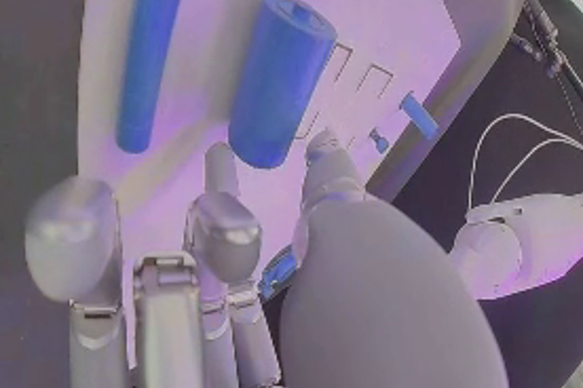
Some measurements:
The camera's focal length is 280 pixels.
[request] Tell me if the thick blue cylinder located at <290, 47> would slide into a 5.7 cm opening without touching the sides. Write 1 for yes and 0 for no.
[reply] 1
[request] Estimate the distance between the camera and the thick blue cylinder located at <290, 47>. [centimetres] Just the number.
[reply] 10
